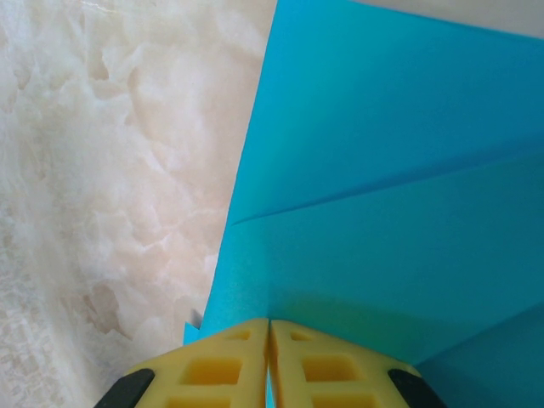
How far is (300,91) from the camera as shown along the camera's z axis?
7.1cm

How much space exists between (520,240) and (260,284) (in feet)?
0.19

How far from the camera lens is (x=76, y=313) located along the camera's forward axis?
0.610 ft

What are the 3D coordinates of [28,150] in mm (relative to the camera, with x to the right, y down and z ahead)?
(-130, -30, 176)

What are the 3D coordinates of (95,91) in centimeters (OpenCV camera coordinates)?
(-6.5, -4.3, 12.2)

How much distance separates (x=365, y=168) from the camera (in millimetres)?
66

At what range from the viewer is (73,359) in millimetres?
206

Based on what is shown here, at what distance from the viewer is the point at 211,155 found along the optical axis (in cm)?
9.3

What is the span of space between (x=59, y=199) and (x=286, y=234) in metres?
0.14

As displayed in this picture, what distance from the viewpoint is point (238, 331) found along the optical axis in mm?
80

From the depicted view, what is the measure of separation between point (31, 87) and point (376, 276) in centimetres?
17.6

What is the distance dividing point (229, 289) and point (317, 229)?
38mm

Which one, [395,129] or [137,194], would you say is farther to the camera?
[137,194]

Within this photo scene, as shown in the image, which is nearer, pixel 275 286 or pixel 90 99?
pixel 275 286

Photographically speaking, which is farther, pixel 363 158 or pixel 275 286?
pixel 275 286

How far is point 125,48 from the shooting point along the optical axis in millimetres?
106

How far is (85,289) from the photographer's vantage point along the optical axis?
170 mm
